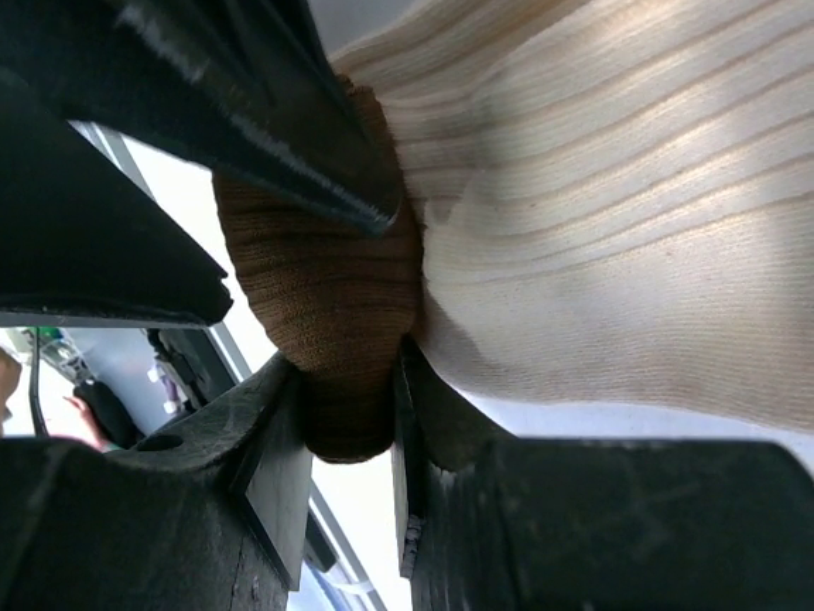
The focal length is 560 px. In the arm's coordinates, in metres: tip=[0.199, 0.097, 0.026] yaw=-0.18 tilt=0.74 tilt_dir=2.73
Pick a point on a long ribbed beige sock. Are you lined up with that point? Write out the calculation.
Long ribbed beige sock: at (616, 173)
Where the gripper would land if lowered straight down: (382, 314)
Gap right in the image ≈ 0.048 m
Gap up in the image ≈ 0.063 m
Image right, in the arm's axes = (cos(yaw), sin(yaw)) = (cos(-0.18), sin(-0.18)) = (0.984, -0.179)
Image up, in the arm's axes = (-sin(yaw), cos(yaw)) = (0.179, 0.984)
Move = gap right * image right + gap up * image up = 0.048 * (0.984, -0.179) + 0.063 * (0.179, 0.984) = (0.059, 0.053) m
Goal = tip + move = (0.199, 0.097) + (0.059, 0.053) = (0.258, 0.150) m
Length of the move = sqrt(0.059^2 + 0.053^2) = 0.079 m
Lined up (within 0.02 m)? 0.079 >= 0.02, so no
